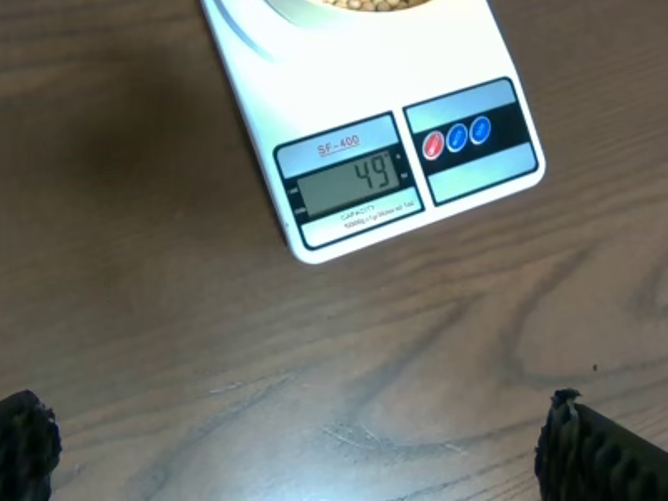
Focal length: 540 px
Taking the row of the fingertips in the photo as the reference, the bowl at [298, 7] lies above it.
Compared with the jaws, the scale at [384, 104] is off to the right.
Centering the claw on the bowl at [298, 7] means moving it 0 cm to the left and 6 cm up.
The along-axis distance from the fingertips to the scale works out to 21 cm.
